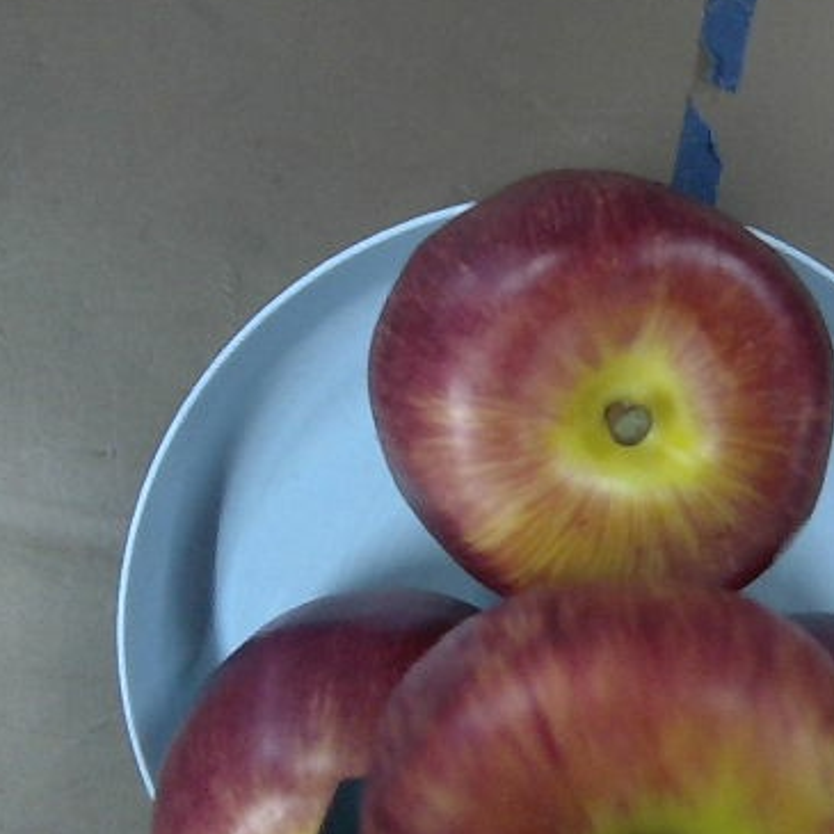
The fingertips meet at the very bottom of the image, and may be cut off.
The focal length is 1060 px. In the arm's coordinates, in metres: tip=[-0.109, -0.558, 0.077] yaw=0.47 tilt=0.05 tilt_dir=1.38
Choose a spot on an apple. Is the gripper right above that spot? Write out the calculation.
Apple: at (629, 830)
Where the gripper would land: (588, 680)
Offset right in the image: about -0.004 m
Offset up in the image: about 0.021 m, ignoring height (the point only appears below the landing spot because of the viewpoint)
Image right, in the arm's axes = (cos(yaw), sin(yaw)) = (cos(0.47), sin(0.47)) = (0.892, 0.453)
Image up, in the arm's axes = (-sin(yaw), cos(yaw)) = (-0.453, 0.892)
Move = offset right * image right + offset up * image up = -0.004 * (0.892, 0.453) + 0.021 * (-0.453, 0.892) = (-0.013, 0.017) m
Goal = tip + move = (-0.109, -0.558) + (-0.013, 0.017) = (-0.122, -0.541) m
Length of the move = sqrt((-0.013)^2 + 0.017^2) = 0.021 m
Lined up (within 0.02 m)? 0.021 >= 0.02, so no
